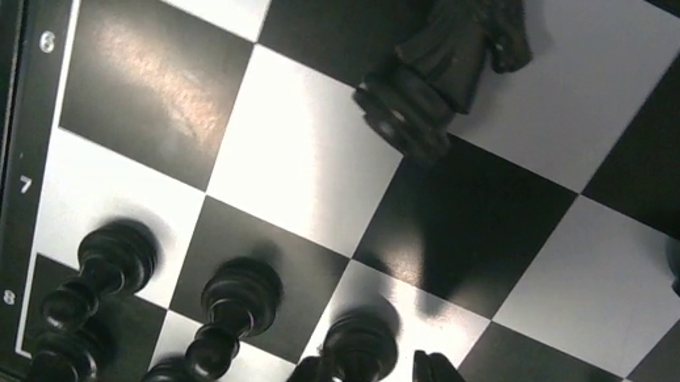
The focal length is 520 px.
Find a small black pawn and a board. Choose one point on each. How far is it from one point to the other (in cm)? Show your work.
Small black pawn: at (117, 255), depth ≈ 10.2 cm
Board: at (193, 32), depth ≈ 8.9 cm
Difference across the image ≈ 4.5 cm
Depth difference = 10.2 - 8.9 = 1.3 cm
Distance = sqrt(difference across the image^2 + depth difference^2) = sqrt(4.5^2 + 1.3^2) = 4.7 cm
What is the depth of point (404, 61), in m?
0.08
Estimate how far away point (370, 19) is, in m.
0.08
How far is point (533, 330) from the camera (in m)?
0.10
